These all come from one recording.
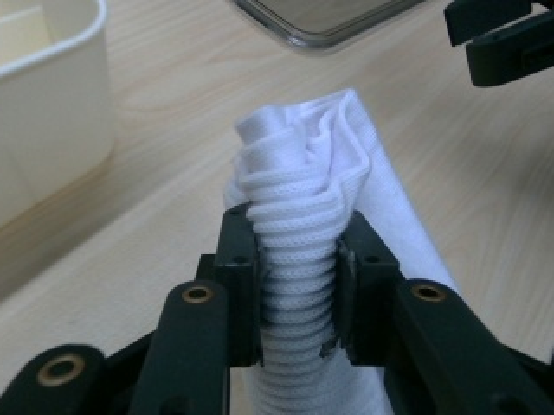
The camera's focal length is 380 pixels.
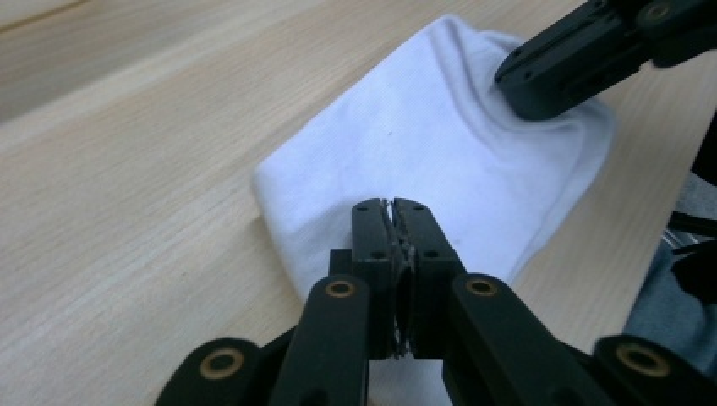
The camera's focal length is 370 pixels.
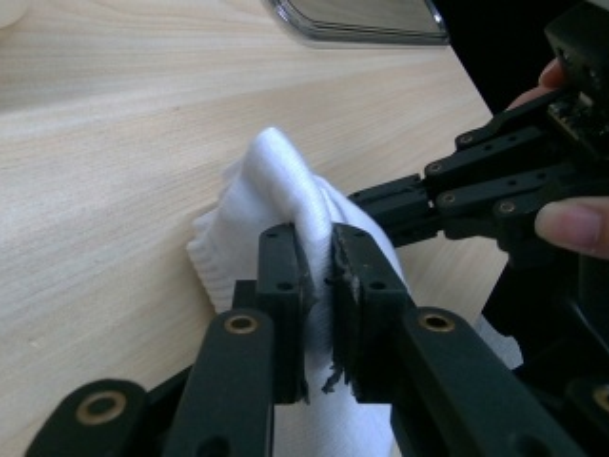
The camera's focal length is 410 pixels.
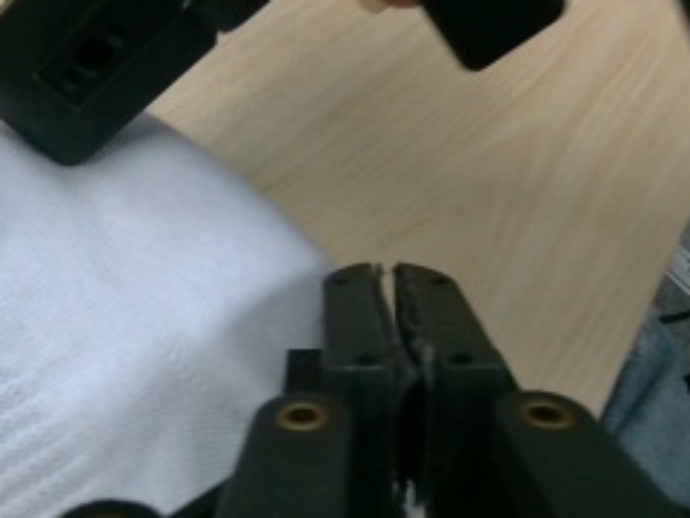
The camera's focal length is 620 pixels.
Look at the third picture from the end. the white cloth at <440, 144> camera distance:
15 centimetres.
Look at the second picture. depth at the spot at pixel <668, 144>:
21 centimetres.
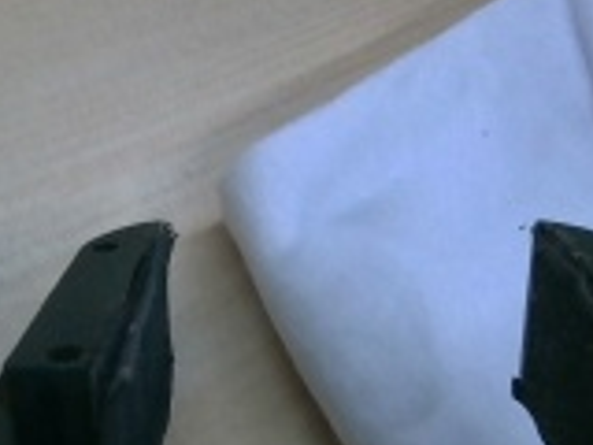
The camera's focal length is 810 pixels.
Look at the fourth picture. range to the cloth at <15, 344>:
9 centimetres.
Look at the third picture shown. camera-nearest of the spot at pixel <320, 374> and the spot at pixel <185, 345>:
The spot at pixel <320, 374>.
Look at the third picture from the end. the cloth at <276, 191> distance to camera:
11 centimetres.
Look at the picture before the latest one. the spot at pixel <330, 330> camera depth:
8 centimetres.
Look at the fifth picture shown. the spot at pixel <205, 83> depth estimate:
15 centimetres.
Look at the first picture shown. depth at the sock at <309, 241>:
9 centimetres.
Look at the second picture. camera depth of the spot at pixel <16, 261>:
10 centimetres.
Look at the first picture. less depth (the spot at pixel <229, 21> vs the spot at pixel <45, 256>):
The spot at pixel <45, 256>.
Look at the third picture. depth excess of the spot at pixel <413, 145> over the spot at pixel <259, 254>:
24 centimetres.
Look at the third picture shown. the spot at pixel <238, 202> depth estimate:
12 centimetres.
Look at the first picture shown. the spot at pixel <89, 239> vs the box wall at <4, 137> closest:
The box wall at <4, 137>.
